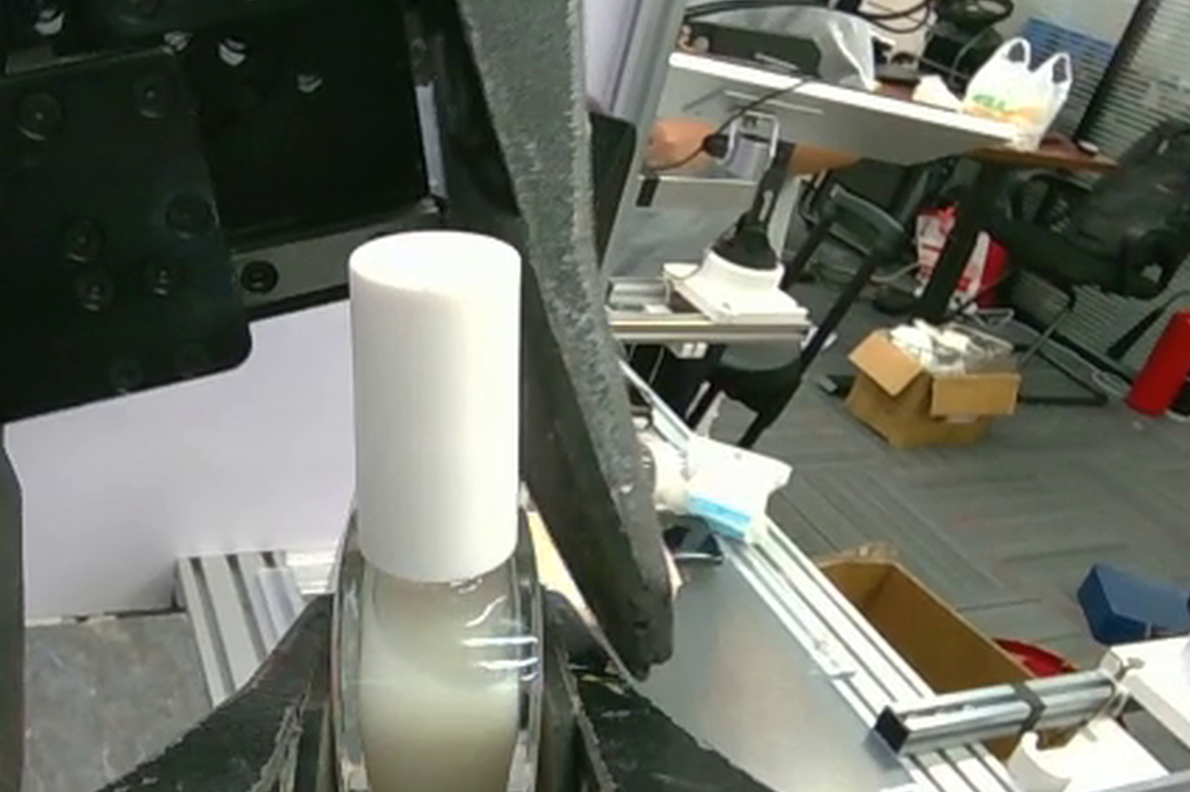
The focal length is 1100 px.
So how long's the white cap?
roughly 32 mm
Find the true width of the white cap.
roughly 15 mm
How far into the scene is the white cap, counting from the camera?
roughly 91 mm
